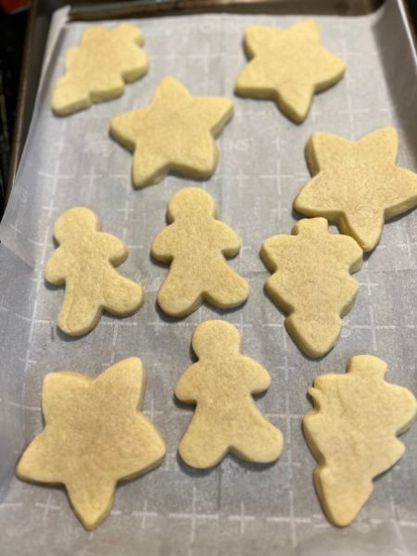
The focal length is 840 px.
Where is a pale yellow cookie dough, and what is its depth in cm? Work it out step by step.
Location: (94, 436)
Endpoints: (75, 512), (125, 359)
Size in pixels = sqrt((125 - 75)**2 + (512 - 359)**2) = 161 px
Physical size ~ 8.5 cm
Depth = focal length * physical size / size in pixels = 840 * 8.5 / 161 = 44.3 cm
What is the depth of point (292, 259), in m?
0.478
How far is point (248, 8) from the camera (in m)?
0.584
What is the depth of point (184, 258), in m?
0.484
